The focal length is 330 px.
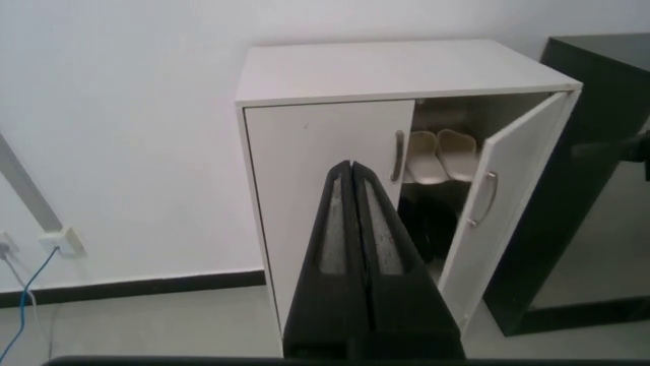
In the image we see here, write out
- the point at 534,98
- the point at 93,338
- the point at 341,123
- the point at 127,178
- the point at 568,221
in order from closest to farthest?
the point at 341,123, the point at 534,98, the point at 568,221, the point at 127,178, the point at 93,338

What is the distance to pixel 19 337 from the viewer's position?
1089 mm

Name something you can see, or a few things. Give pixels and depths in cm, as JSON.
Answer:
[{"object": "floor", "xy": [152, 325], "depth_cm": 111.0}]

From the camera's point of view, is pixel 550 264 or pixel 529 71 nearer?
pixel 529 71

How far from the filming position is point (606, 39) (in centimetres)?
78.1

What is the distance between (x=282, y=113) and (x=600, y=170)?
0.68m

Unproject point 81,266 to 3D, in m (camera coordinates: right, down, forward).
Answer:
(-0.793, 0.261, 1.087)

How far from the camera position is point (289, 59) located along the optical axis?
654 millimetres

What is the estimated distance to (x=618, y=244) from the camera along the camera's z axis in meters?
0.85

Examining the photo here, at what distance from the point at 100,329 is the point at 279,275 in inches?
31.02

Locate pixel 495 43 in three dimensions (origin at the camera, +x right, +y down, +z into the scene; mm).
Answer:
(401, -335, 763)

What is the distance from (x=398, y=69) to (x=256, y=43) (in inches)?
13.31

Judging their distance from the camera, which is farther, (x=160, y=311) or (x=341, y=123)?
(x=160, y=311)

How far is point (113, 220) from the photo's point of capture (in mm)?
985

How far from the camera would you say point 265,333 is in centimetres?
109.5

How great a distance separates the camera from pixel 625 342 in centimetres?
109.0

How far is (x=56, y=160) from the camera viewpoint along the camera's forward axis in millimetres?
852

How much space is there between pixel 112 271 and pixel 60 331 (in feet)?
0.84
